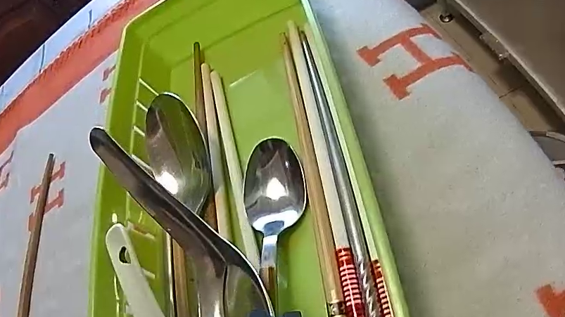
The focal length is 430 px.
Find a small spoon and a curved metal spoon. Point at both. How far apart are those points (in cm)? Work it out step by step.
Small spoon: at (272, 180), depth ≈ 18.5 cm
Curved metal spoon: at (229, 289), depth ≈ 14.7 cm
Difference in the image plane ≈ 4.3 cm
Depth difference = 18.5 − 14.7 = 3.8 cm
Straight-line distance = √(difference in the image plane² + depth difference²) = √(4.3² + 3.8²) = 5.7 cm
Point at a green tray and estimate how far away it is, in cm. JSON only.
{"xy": [237, 9], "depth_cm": 25.4}
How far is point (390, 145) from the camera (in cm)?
18.2
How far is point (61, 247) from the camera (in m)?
0.27
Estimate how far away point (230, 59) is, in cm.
25.8
